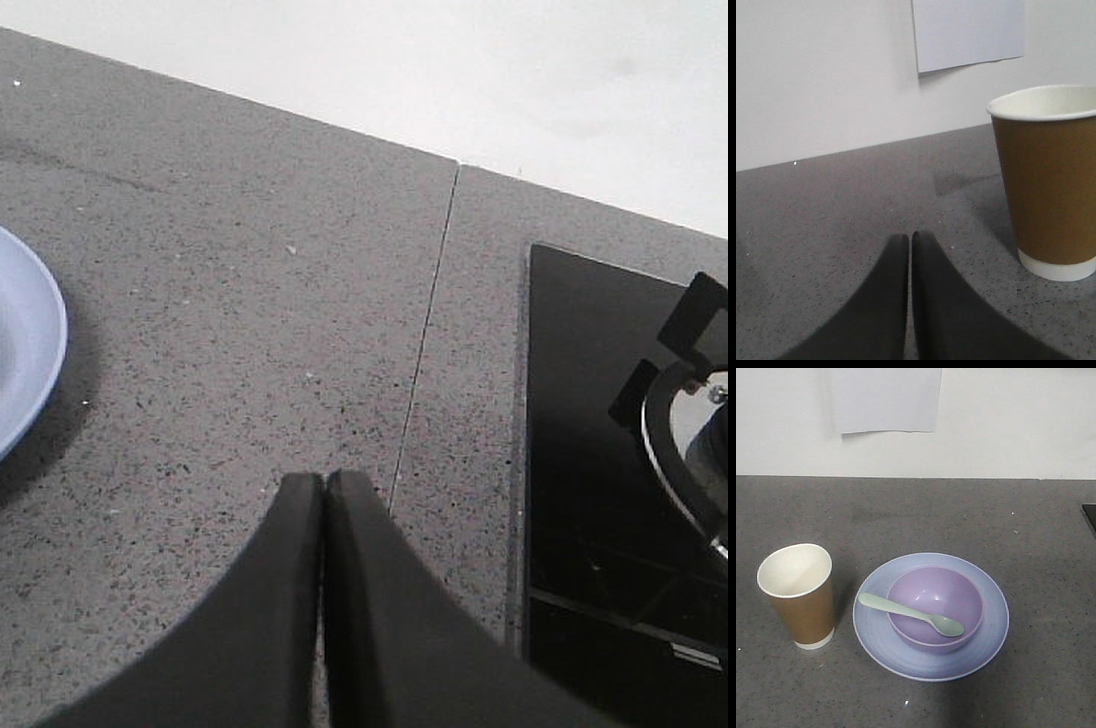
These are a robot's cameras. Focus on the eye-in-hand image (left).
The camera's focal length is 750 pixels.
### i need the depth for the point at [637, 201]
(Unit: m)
0.599 meters.

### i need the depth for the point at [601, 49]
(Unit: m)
0.534 meters.

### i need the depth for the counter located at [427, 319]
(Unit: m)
0.439 meters.

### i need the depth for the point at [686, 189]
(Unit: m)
0.587 meters.

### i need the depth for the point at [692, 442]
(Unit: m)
0.391 meters.

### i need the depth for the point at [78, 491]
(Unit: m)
0.295 meters.

